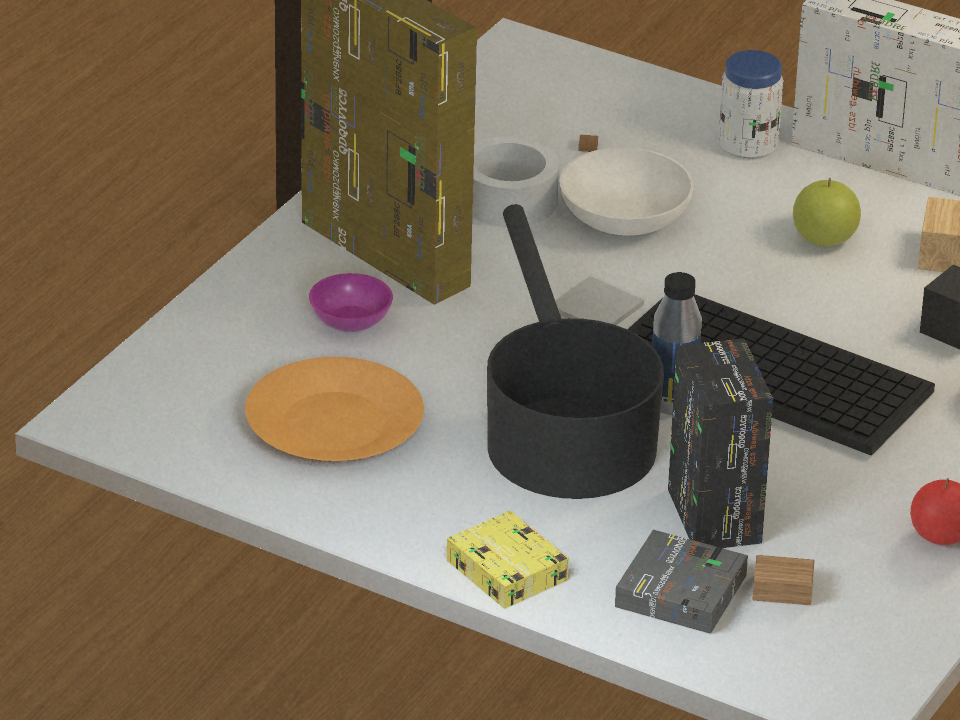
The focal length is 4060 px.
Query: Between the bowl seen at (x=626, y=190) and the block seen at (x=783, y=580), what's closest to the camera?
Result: the block
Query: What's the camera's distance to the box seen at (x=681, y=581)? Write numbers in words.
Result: three hundred seventy-four centimetres
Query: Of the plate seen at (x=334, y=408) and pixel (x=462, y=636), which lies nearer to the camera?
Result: the plate seen at (x=334, y=408)
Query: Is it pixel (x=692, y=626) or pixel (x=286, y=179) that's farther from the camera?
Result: pixel (x=286, y=179)
